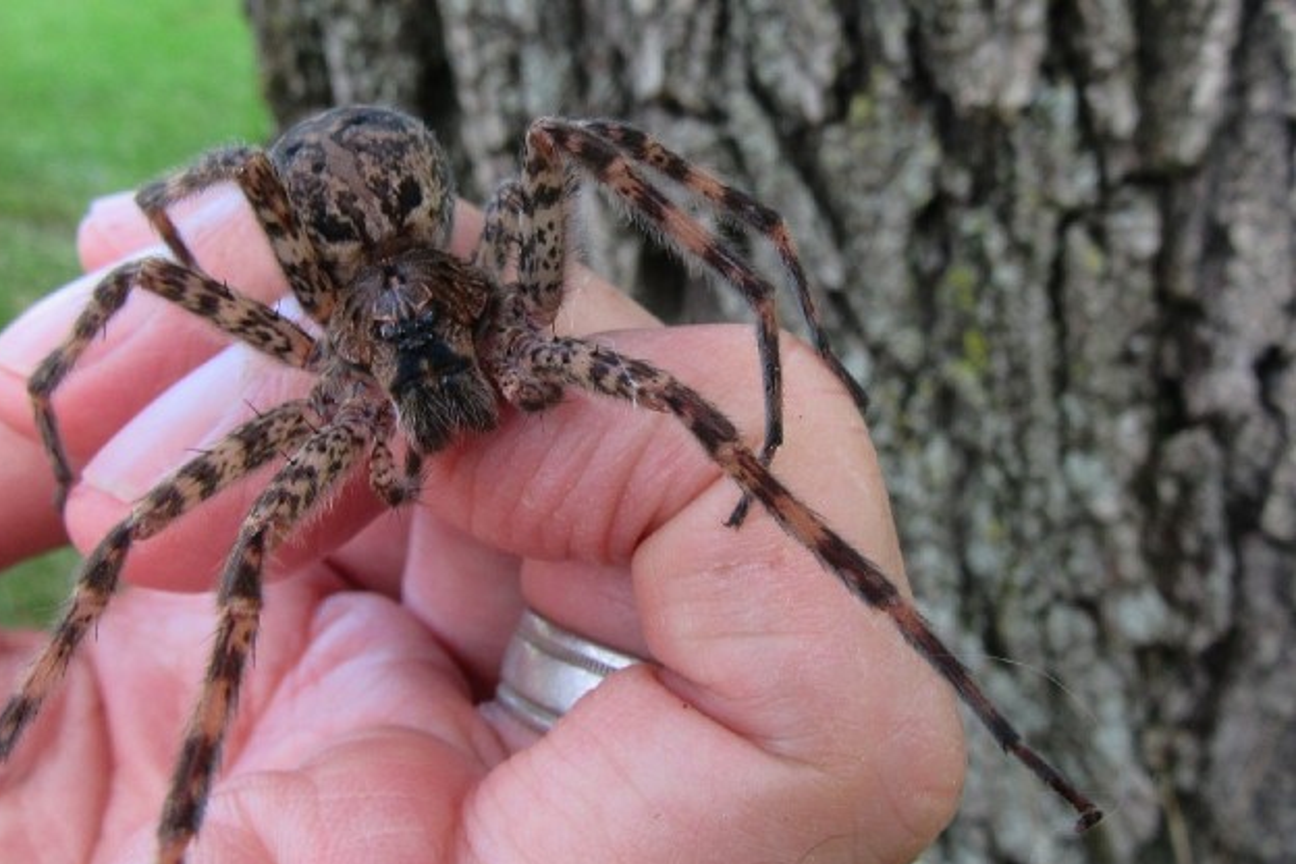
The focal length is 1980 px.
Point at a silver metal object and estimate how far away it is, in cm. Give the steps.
Position in the image: (551, 669)
Edges: (497, 694), (632, 655)
Span in the image = √((632 - 497)² + (694 - 655)²) = 141 px
True span ≈ 1.2 cm
Depth = focal length × true span / span in the image = 1980 × 1.2 / 141 = 16.9 cm
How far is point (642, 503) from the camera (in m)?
0.156
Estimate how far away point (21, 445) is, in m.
0.193
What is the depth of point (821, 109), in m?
0.185
